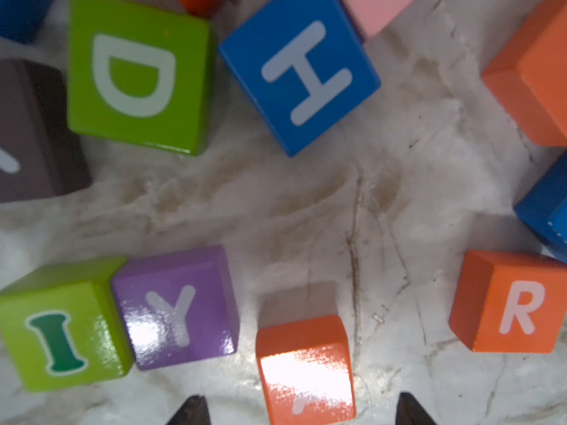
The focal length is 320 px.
Q: How far off is the purple block at pixel (173, 292) from whoever took this picture? Give it in cm. Number only.
A: 8.9
Q: Would the cube at pixel (296, 60) make it through a 1 cm-wide passage? (yes/no)
A: no
Q: How far off is the cube at pixel (296, 60) from whoever took this picture? Give it in cm. Number only.
A: 7.5
